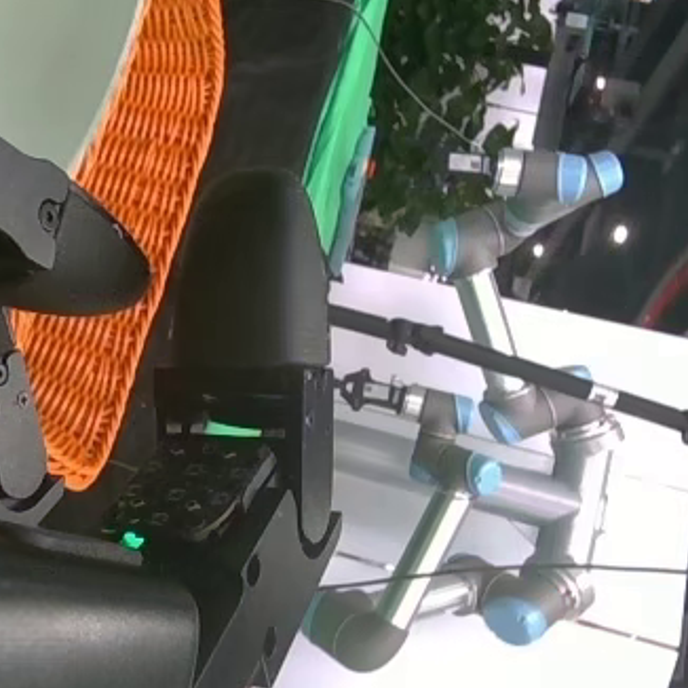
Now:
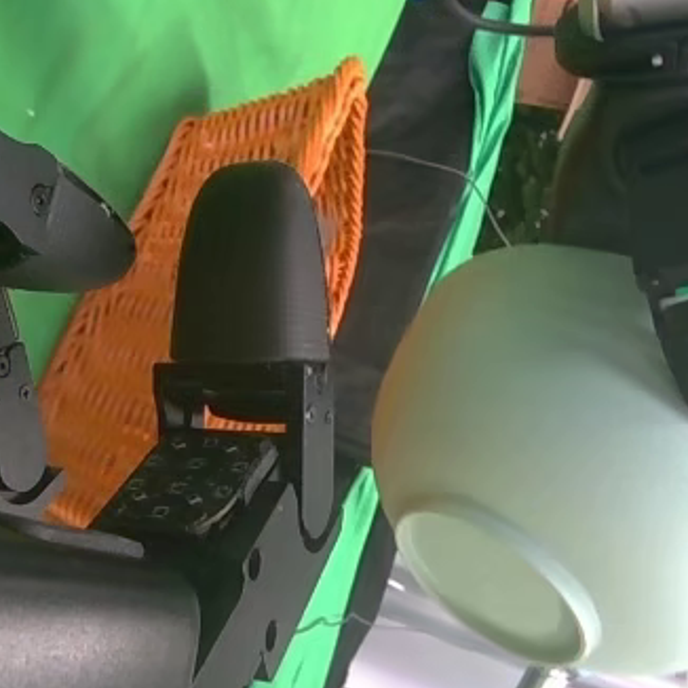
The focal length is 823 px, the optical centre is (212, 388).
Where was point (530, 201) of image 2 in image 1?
[434, 45]
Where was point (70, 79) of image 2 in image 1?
out of view
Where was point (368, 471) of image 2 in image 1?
hidden
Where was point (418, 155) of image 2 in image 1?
out of view
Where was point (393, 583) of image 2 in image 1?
hidden
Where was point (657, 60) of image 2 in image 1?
out of view
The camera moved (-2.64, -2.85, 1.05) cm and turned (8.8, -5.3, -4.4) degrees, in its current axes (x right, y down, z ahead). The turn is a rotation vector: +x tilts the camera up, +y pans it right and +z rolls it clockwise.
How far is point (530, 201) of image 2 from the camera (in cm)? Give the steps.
In image 1: (434, 45)
Lens distortion: small
With the camera's turn undone = (434, 45) rotated by (-8.8, 5.3, 4.4) degrees = (526, 198)
Shift in x = 526 - 530 = -4 px, too small to triangulate
Depth by eye ≈ 363.4 cm
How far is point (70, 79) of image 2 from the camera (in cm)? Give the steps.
In image 1: out of view, so can't triangulate
Depth by eye ≈ 33.3 cm
